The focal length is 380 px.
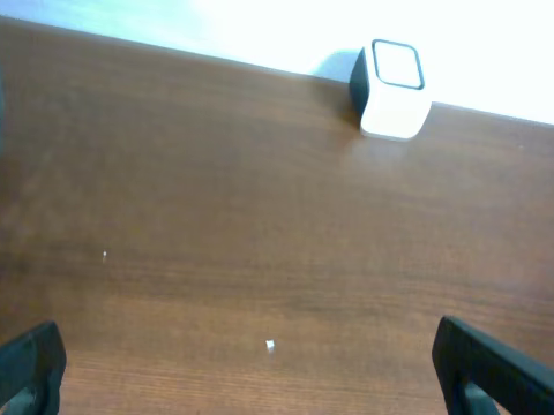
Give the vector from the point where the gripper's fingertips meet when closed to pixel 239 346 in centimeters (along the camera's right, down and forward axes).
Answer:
(-2.1, 7.0, 18.3)

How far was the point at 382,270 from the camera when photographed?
0.366 m

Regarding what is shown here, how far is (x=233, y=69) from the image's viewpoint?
574 millimetres

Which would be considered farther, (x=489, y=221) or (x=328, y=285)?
(x=489, y=221)

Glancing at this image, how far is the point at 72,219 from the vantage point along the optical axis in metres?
0.314

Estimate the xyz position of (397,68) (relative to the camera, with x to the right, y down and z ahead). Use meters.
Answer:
(0.165, -0.192, 0.527)

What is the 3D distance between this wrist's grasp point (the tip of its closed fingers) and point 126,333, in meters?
0.203

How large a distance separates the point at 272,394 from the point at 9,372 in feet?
0.721

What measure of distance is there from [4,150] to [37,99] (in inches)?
3.76

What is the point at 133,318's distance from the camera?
27.0 centimetres

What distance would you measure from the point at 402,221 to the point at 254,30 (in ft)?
1.179

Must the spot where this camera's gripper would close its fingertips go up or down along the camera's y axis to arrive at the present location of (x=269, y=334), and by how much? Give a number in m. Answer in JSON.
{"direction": "down", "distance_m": 0.065}

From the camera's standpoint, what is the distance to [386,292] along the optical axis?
0.349 metres

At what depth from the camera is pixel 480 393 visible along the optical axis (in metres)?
0.086

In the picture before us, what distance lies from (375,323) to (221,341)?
0.133m

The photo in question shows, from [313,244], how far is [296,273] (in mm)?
41

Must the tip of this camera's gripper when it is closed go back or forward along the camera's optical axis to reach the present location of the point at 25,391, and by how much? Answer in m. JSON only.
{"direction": "back", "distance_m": 0.017}

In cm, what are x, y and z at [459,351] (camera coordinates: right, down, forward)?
(4.1, 3.3, 8.7)

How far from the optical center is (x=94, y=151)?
378 mm

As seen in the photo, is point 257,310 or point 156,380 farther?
point 257,310

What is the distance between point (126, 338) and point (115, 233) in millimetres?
97

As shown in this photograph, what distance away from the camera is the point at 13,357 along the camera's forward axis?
72 mm

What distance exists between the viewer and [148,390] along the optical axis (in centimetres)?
24.1

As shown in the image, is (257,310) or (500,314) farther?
(500,314)

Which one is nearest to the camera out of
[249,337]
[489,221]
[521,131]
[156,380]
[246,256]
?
[156,380]

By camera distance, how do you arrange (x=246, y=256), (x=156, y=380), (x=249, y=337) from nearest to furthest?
(x=156, y=380) → (x=249, y=337) → (x=246, y=256)

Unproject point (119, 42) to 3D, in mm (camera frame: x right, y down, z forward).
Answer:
(-238, -251, 550)
